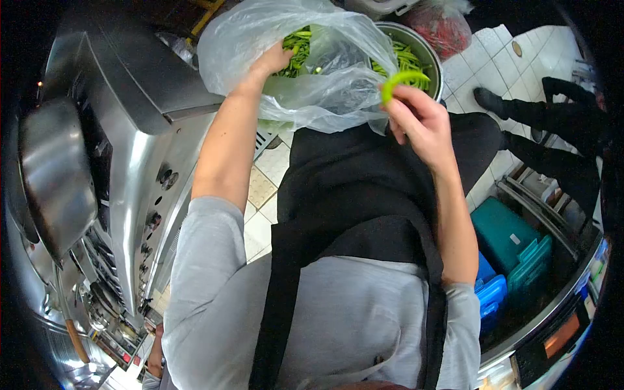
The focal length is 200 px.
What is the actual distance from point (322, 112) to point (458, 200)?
0.253 m

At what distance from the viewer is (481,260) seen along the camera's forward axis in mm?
650

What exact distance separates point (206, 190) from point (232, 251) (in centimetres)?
8.6

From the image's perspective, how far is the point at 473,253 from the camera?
24.5 cm

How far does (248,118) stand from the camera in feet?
0.922

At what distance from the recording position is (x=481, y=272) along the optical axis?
1.951ft

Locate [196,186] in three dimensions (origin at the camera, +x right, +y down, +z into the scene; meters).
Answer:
(-0.154, -0.010, 0.232)

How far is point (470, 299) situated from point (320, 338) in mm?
256

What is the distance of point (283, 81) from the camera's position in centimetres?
38.2

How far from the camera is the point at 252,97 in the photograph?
292 mm

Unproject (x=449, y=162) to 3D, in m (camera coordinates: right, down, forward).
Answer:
(0.187, -0.043, 0.227)

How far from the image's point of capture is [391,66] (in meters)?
0.274

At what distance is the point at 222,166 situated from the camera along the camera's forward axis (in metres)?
0.240

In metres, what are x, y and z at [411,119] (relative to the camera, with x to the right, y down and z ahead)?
(0.121, -0.092, 0.214)

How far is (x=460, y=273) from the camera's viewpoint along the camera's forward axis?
0.820ft
